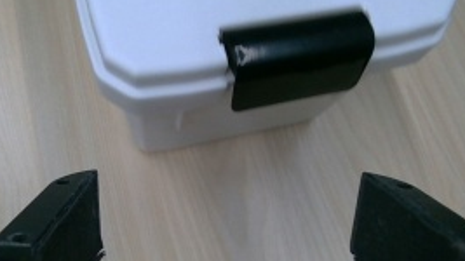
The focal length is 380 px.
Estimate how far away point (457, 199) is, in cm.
31.9
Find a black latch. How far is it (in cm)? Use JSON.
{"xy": [302, 58], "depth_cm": 16.5}
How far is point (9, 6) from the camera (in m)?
0.312
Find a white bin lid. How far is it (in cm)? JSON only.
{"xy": [157, 2], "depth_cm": 16.3}
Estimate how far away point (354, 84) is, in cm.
18.6
